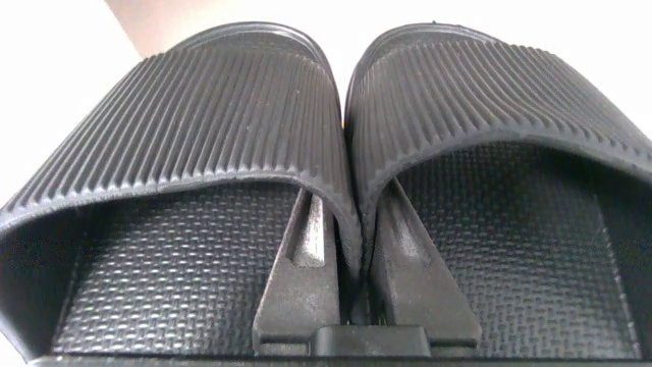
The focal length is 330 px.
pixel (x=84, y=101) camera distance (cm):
24
